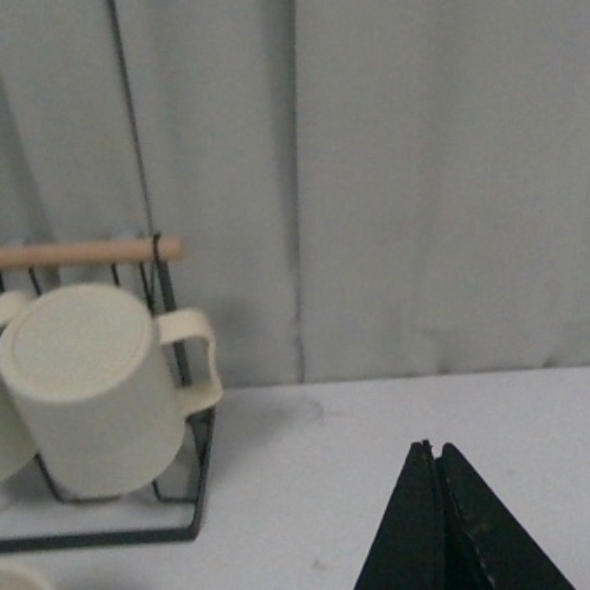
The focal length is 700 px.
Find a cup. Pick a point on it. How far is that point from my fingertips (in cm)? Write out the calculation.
Where the fingertips would meet: at (403, 456), depth ≈ 10.0 cm
Cup: at (101, 406), depth ≈ 33.3 cm
Ahead = object depth - fingertip depth = 33.3 - 10.0 = 23.3 cm
Right of the fingertips ≈ -12.7 cm
Down from the fingertips ≈ 2.8 cm
Straight-line distance = √(ahead² + right² + down²) = √(23.3² + (-12.7)² + 2.8²) = 26.7 cm
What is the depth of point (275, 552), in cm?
42.9
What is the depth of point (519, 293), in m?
0.518
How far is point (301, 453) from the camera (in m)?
0.506
